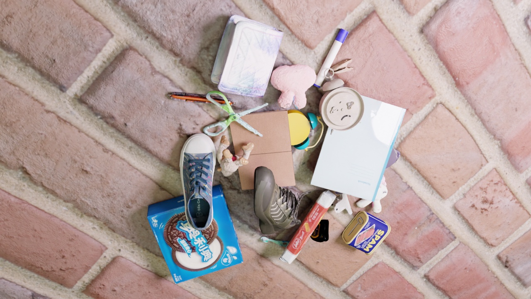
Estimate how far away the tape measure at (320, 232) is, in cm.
109.1
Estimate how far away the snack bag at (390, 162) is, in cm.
102.2
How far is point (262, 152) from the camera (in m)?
0.95
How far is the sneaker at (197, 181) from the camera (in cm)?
89.4
